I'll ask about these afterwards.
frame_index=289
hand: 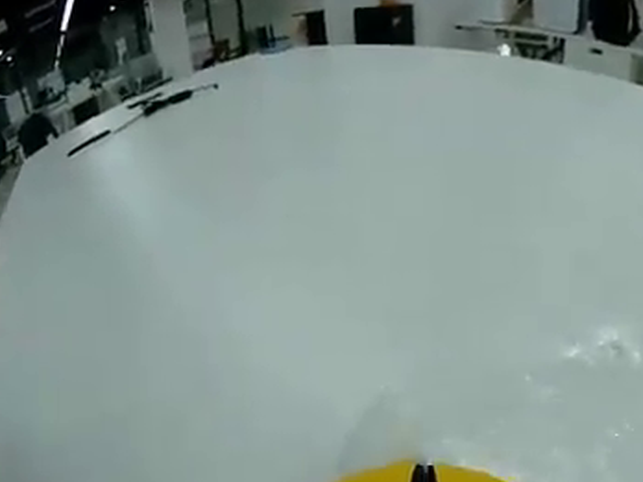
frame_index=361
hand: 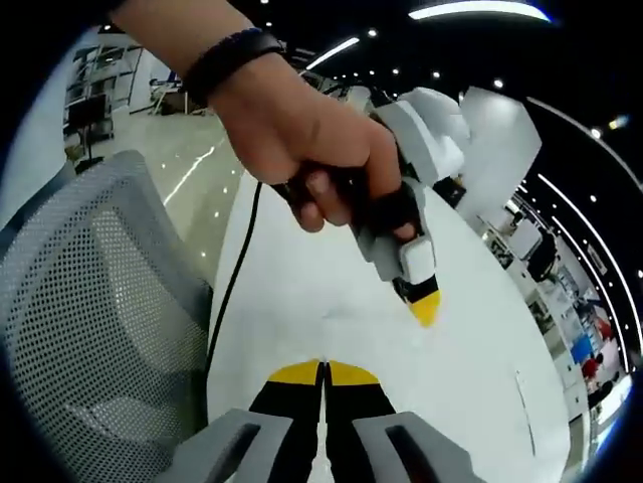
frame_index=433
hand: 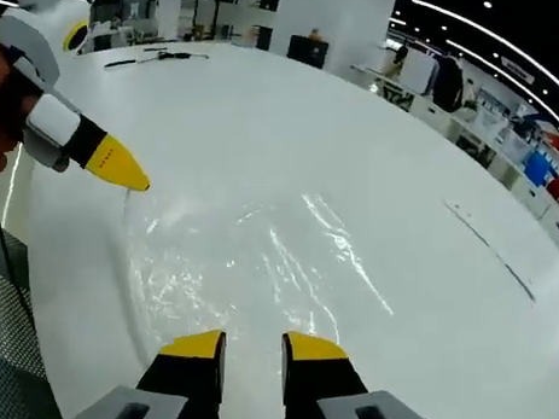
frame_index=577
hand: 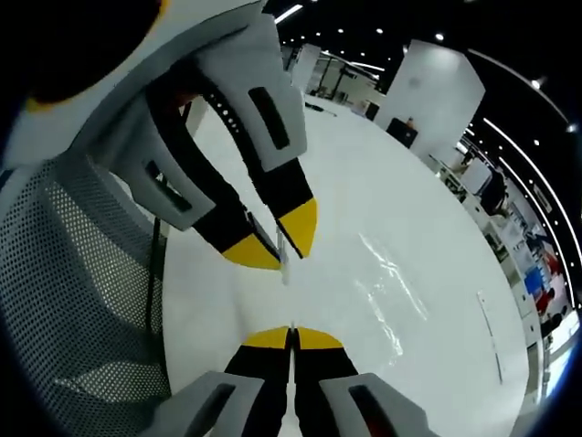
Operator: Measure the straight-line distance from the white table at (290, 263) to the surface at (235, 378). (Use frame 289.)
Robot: 9.4cm
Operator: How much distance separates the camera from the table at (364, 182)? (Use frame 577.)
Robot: 42.3cm
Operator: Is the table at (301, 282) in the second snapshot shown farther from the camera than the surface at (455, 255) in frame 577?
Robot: no
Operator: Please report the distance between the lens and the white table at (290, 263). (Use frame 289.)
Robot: 26.5cm
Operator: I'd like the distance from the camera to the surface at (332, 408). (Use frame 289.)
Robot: 16.8cm
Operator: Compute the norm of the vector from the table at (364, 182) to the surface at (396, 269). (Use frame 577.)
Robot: 23.2cm
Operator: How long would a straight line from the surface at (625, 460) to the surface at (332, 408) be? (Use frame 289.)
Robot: 13.5cm
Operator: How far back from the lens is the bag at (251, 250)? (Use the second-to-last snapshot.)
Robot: 22.8cm
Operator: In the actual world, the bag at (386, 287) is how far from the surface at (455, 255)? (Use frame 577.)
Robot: 32.2cm
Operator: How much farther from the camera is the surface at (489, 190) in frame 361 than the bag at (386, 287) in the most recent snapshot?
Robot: 135.0cm
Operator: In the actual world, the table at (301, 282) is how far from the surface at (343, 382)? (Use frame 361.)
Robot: 19.4cm
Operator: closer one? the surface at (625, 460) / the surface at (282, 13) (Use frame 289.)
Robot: the surface at (625, 460)
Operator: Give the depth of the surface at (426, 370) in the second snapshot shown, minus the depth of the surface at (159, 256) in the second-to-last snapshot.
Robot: 3.6cm
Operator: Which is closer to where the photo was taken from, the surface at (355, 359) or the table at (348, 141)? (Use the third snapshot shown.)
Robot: the surface at (355, 359)
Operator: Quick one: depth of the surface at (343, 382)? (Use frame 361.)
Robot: 8.2cm
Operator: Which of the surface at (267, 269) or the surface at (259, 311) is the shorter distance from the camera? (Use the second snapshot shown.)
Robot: the surface at (259, 311)
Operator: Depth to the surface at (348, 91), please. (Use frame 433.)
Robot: 89.9cm
